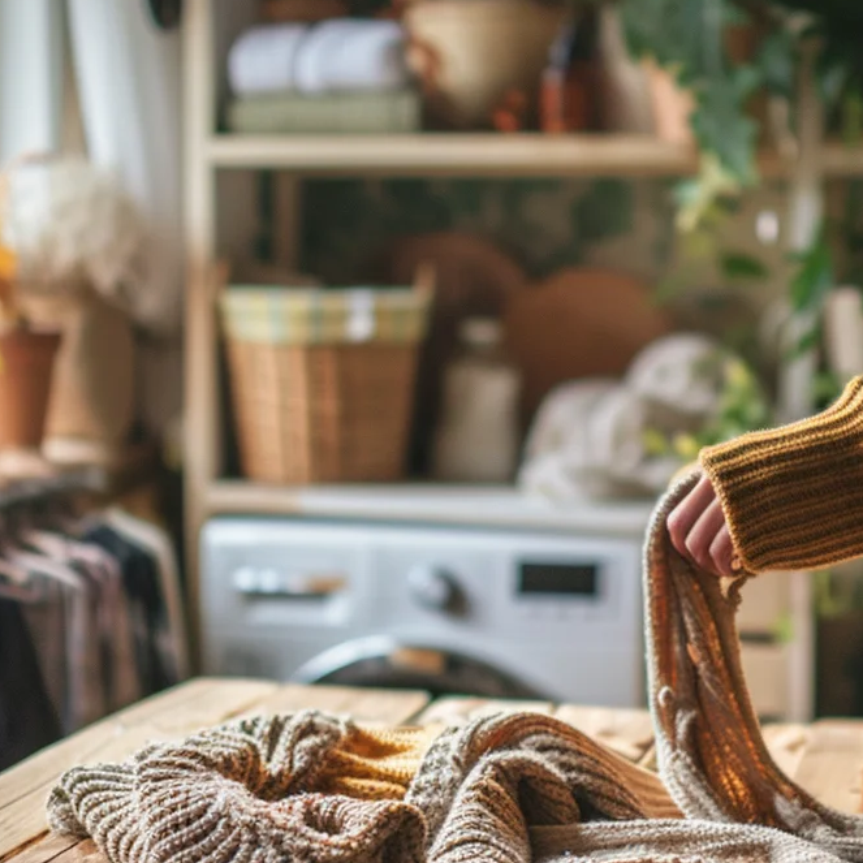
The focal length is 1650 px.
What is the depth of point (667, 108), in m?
2.574
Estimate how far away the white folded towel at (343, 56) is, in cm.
266.4
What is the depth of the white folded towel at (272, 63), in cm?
272.3
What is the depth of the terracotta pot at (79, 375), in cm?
275.0
